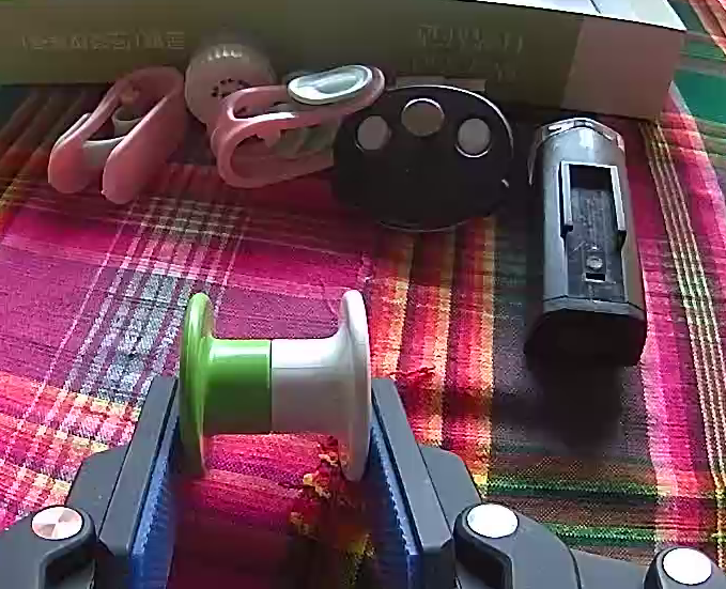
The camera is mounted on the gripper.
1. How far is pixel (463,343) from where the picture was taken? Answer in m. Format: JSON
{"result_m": 0.145}
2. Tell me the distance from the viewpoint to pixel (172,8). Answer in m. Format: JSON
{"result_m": 0.177}
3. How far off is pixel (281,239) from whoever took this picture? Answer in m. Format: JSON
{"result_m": 0.162}
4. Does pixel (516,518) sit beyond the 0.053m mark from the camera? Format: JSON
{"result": true}
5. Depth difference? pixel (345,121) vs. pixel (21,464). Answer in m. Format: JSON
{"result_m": 0.050}
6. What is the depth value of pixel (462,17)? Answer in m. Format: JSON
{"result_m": 0.177}
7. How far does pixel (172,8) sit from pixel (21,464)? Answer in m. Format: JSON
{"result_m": 0.136}
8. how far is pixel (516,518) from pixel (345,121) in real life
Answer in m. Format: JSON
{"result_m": 0.117}
